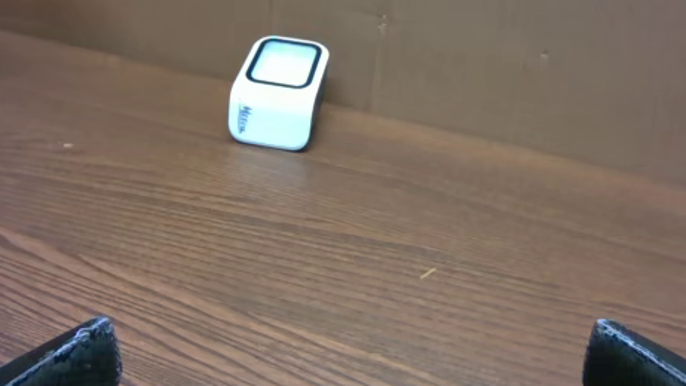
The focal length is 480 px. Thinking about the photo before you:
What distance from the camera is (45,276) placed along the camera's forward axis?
33.2 centimetres

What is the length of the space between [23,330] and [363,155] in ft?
1.11

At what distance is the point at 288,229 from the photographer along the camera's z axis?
403 mm

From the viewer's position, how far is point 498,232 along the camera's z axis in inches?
16.99

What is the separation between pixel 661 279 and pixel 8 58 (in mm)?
820

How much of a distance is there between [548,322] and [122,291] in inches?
11.63

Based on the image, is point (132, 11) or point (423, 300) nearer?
point (423, 300)

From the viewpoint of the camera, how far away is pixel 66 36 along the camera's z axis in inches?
29.41

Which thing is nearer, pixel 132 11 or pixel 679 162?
pixel 679 162

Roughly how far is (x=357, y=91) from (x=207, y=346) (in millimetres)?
412

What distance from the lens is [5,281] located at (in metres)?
0.33

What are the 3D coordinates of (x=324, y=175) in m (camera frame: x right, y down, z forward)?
(-0.018, -0.018, 0.482)

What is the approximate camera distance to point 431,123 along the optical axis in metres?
0.61

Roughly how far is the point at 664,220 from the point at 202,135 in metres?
0.49

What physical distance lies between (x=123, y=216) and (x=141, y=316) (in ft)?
0.38

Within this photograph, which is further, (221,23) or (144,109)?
(221,23)

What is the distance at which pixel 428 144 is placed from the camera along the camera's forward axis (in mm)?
566

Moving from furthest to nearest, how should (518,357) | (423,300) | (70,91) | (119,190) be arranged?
(70,91)
(119,190)
(423,300)
(518,357)

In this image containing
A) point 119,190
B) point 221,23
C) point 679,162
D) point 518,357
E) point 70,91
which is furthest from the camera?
point 221,23

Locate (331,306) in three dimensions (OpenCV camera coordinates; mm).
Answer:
(-7, 78, 337)

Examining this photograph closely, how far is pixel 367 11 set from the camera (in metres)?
0.57

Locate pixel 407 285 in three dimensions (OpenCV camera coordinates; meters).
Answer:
(0.048, 0.068, 0.361)

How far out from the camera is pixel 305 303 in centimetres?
33.5
